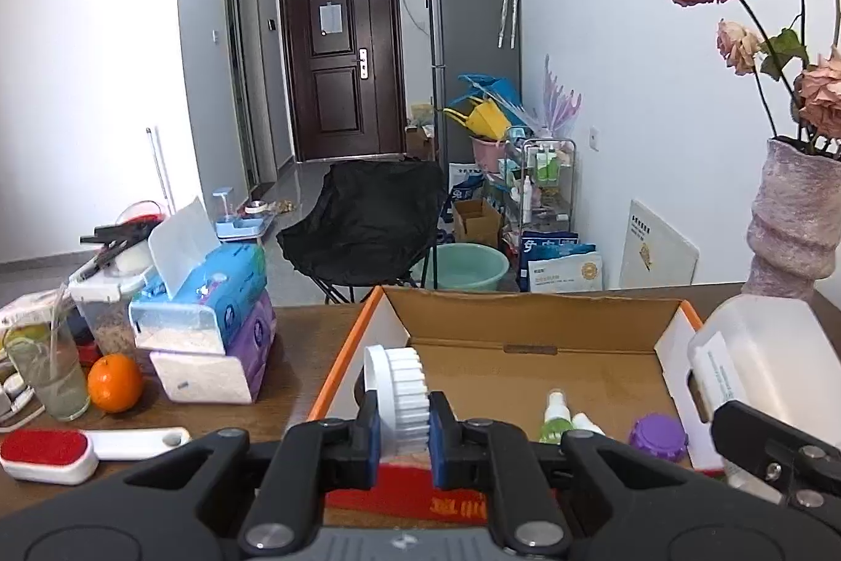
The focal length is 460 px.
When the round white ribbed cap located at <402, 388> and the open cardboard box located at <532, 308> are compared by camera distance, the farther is the open cardboard box.
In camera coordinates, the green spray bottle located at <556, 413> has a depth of 36.5 cm.
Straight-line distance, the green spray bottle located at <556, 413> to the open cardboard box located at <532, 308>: 13.0 cm.
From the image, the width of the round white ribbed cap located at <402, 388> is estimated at 1.5 cm.
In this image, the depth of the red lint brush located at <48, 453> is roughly 32.1 cm.
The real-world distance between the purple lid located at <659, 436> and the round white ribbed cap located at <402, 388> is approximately 31.1 cm.
